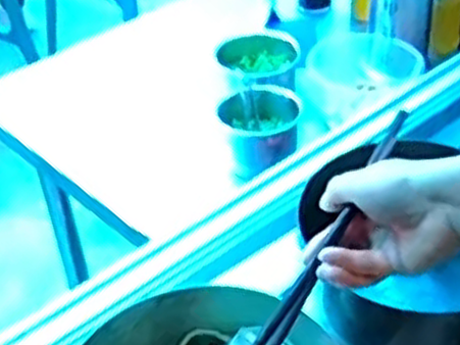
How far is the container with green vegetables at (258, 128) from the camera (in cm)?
109.0
